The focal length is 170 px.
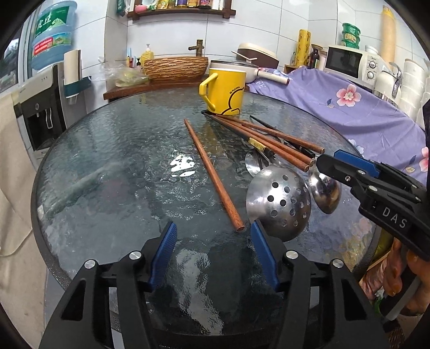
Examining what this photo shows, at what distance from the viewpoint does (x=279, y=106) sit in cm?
49.3

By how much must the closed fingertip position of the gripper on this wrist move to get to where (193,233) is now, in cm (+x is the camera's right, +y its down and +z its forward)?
(-1.7, 0.9, 0.1)

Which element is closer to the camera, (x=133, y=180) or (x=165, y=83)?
(x=133, y=180)

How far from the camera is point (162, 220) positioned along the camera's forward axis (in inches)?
5.40

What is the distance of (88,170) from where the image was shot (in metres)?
0.179

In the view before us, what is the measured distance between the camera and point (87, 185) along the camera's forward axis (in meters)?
0.158

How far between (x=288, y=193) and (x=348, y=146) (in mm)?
366

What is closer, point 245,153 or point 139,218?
point 139,218

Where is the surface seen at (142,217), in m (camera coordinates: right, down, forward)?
(-0.066, 0.033, 0.137)

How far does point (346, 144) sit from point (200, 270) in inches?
18.19

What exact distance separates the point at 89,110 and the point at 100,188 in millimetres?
934

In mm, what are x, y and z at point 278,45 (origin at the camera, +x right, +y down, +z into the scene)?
(525, -1122, 948)

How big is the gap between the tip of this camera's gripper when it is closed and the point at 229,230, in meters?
0.016

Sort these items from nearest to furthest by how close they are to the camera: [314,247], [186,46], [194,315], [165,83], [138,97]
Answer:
[194,315] < [314,247] < [138,97] < [165,83] < [186,46]

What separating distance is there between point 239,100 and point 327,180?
0.271 m

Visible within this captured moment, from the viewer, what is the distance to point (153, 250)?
0.263 ft

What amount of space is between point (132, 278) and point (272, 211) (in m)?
0.103

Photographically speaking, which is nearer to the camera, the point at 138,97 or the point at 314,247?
the point at 314,247

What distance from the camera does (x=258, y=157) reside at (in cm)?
18.3

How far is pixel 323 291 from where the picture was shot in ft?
0.178

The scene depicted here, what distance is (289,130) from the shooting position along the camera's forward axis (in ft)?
1.061

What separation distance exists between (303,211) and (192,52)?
1286mm

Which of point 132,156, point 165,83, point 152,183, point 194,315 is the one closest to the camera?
point 194,315

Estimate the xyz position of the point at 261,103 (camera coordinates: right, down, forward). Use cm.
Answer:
(15.0, -25.1, 48.1)

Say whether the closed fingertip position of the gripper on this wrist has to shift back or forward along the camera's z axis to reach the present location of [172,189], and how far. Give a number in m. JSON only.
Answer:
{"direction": "forward", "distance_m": 0.036}

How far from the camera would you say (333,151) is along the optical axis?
0.280 metres

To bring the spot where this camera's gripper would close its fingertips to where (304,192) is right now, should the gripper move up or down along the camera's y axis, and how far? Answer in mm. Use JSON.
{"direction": "up", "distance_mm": 25}
